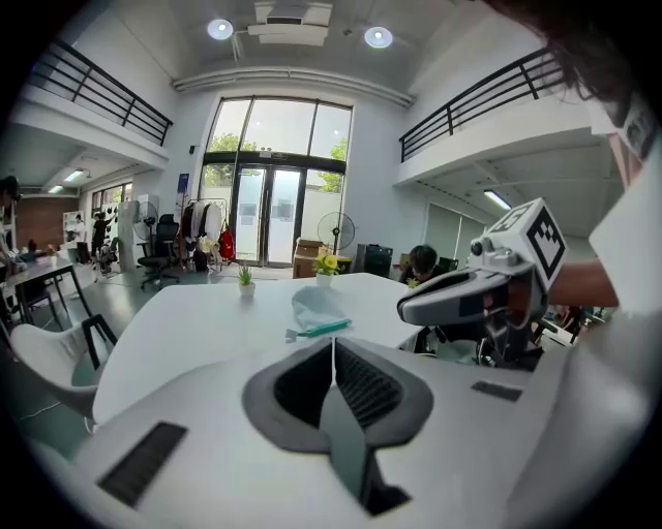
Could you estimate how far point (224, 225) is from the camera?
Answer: I'd say 304.3cm.
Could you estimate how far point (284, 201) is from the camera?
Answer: I'd say 340.5cm.
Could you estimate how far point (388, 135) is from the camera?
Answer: I'd say 307.9cm.
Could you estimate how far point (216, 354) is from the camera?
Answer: I'd say 24.9cm.
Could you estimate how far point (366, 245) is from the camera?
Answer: I'd say 299.1cm.
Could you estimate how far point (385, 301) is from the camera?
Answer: I'd say 63.9cm.
